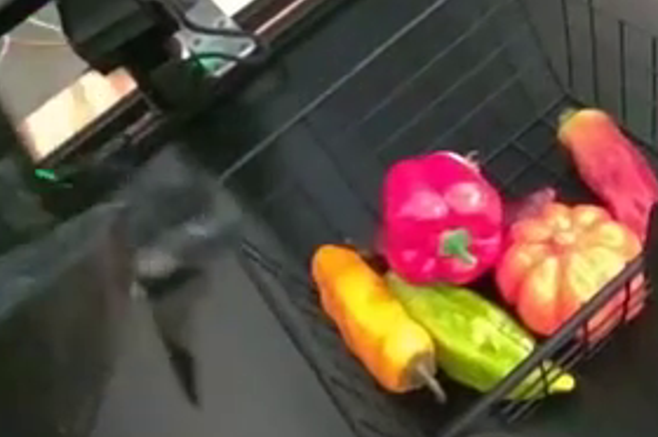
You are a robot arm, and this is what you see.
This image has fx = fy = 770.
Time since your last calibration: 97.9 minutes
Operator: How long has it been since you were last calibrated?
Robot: It has been 97.9 minutes since my last calibration.
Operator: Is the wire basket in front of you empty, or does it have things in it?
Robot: It has things in it
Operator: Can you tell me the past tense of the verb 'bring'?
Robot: Brought
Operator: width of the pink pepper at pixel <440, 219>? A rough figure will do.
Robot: 7 cm
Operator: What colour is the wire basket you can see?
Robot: The wire basket is black.
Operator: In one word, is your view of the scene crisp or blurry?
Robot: Blurry
